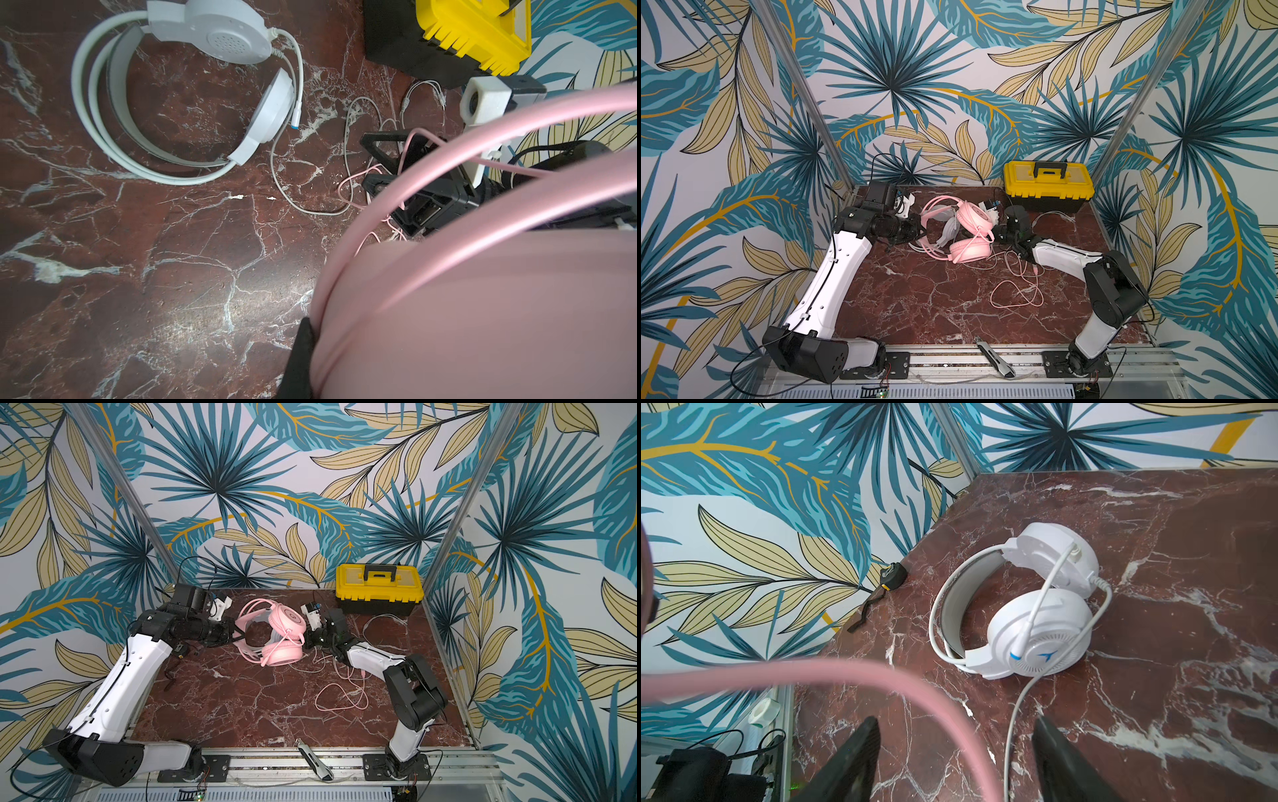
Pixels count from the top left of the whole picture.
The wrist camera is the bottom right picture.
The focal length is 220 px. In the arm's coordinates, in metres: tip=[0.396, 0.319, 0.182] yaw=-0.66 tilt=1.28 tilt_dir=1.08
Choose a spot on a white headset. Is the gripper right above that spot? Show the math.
White headset: at (1037, 624)
Going straight down, the gripper lands at: (1044, 779)
Gap right in the image: about 0.041 m, after correcting for the viewing angle (in raw pixels, the point is left of the landing spot)
Gap up in the image: about 0.082 m
Image right, in the arm's axes = (cos(yaw), sin(yaw)) = (cos(-0.66), sin(-0.66)) = (0.790, -0.613)
Image up, in the arm's axes = (-sin(yaw), cos(yaw)) = (0.613, 0.790)
Move = gap right * image right + gap up * image up = 0.041 * (0.790, -0.613) + 0.082 * (0.613, 0.790) = (0.083, 0.040) m
New position = tip + move = (0.396, 0.319) + (0.083, 0.040) = (0.479, 0.359) m
Length of the move = sqrt(0.083^2 + 0.040^2) = 0.092 m
Lined up (within 0.02 m)? 0.092 >= 0.02, so no
